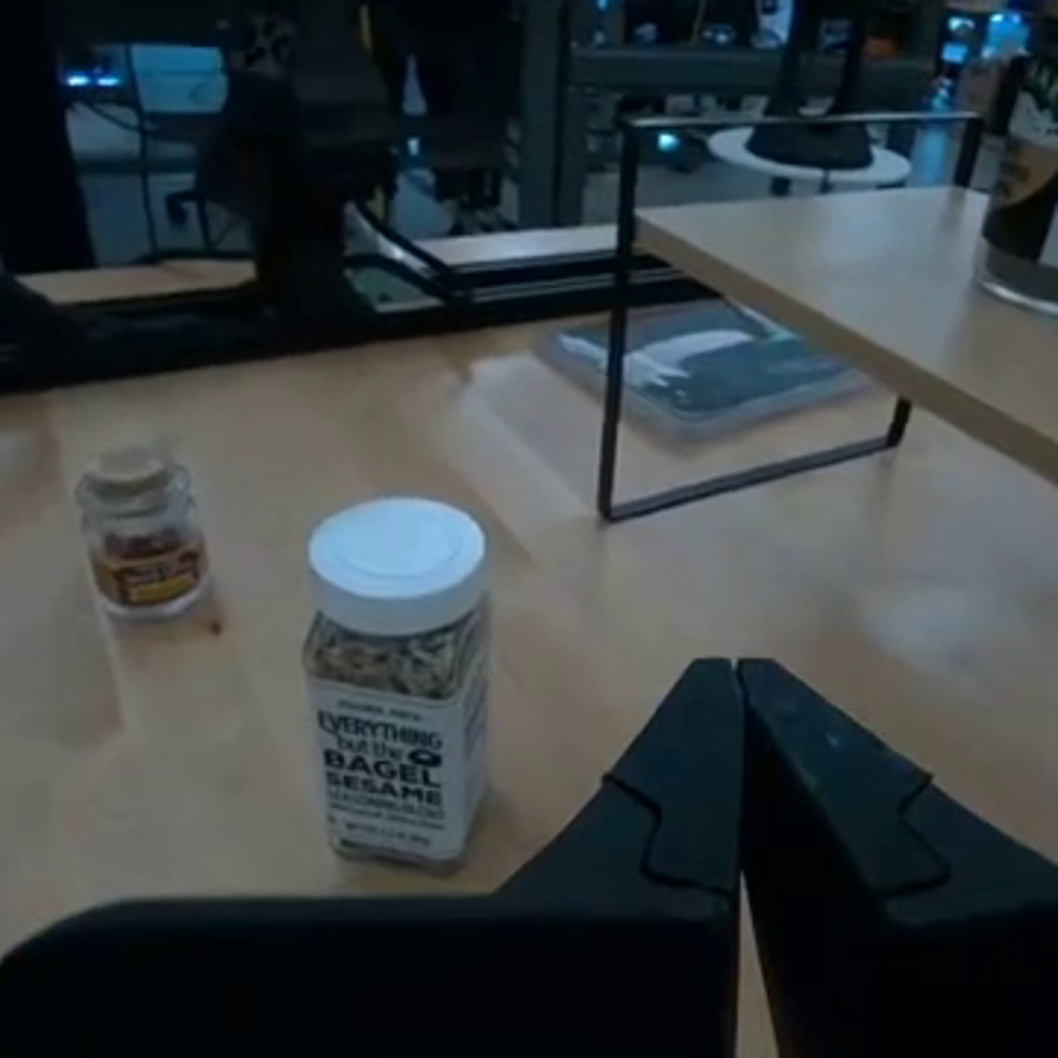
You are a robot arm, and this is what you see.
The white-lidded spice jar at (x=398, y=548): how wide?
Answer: I'd estimate 4.6 cm.
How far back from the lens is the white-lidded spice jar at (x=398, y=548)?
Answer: Roughly 24.6 cm from the viewpoint.
